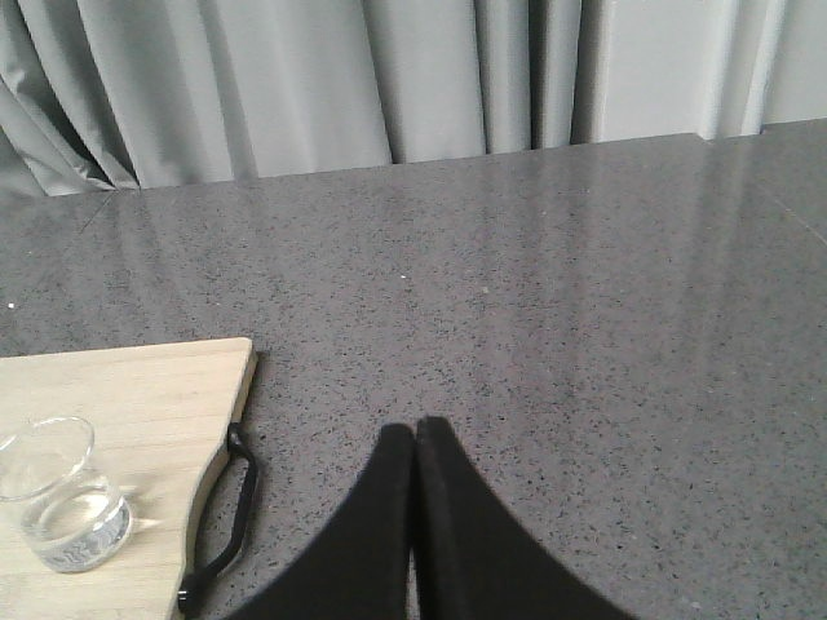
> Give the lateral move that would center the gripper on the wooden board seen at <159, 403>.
From here, 16.0 cm left.
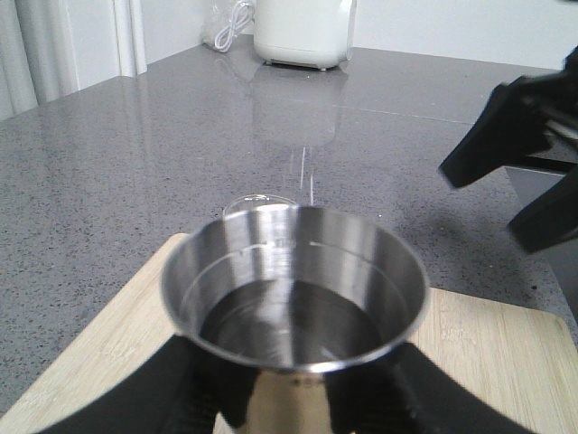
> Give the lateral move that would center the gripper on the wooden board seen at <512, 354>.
From here, 13.2 cm right.
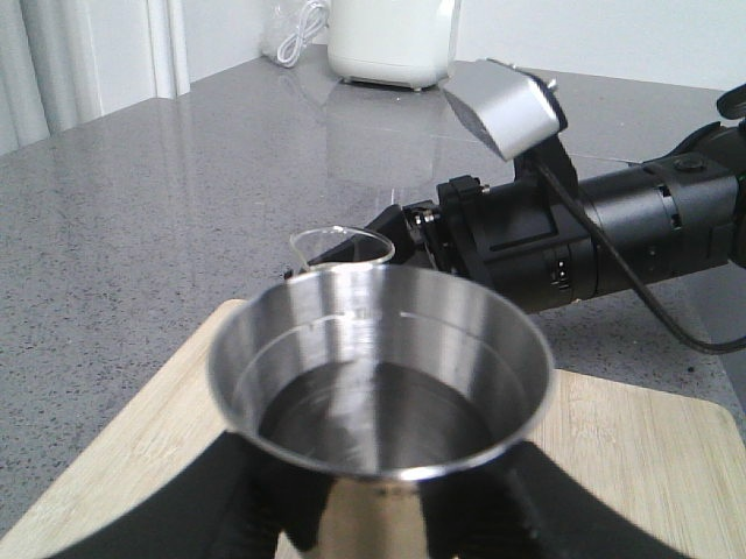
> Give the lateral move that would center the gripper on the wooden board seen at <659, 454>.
From here, 13.1 cm right.
